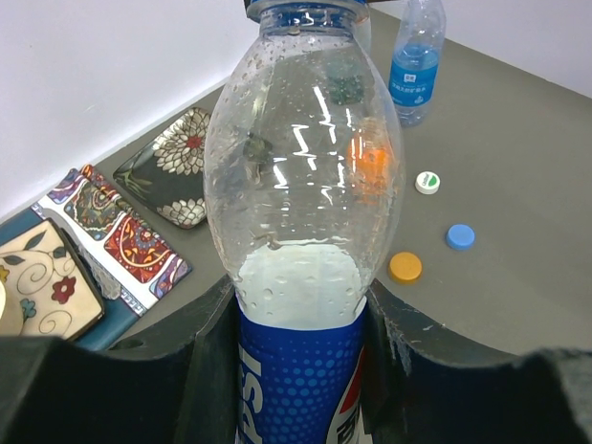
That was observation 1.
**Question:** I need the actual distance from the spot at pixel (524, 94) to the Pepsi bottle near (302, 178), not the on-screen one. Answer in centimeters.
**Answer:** approximately 68.0 cm

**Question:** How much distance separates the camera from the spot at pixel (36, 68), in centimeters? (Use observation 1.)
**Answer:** approximately 53.4 cm

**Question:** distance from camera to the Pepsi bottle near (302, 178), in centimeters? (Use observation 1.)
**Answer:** approximately 8.3 cm

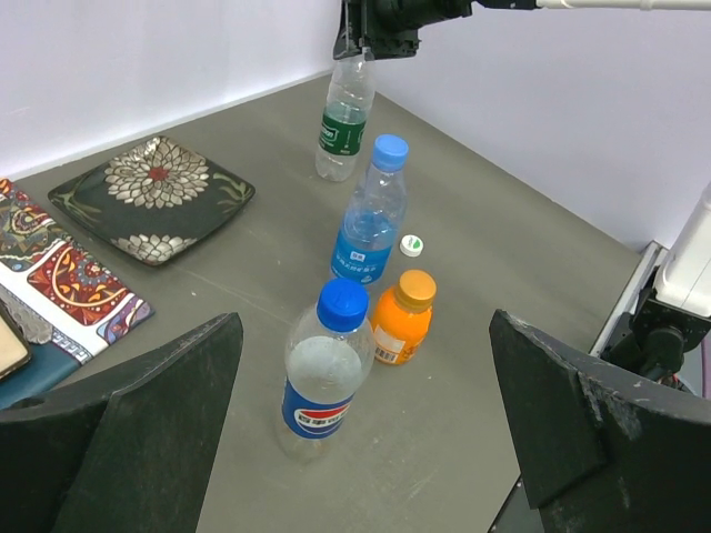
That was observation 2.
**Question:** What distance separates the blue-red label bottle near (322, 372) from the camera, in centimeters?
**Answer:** approximately 28.8 cm

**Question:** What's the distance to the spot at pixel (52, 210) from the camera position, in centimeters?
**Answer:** approximately 55.1 cm

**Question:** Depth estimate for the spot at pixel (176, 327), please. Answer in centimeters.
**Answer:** approximately 48.2 cm

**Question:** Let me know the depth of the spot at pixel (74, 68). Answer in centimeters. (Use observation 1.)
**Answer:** approximately 56.5 cm

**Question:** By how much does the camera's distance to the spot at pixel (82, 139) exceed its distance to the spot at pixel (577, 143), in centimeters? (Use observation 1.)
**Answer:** approximately 9.0 cm

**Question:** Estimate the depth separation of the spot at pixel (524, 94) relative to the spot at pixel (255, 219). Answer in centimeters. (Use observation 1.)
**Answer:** approximately 52.6 cm

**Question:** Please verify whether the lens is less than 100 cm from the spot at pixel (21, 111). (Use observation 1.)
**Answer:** yes

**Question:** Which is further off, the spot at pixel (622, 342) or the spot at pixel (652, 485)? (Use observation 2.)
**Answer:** the spot at pixel (622, 342)

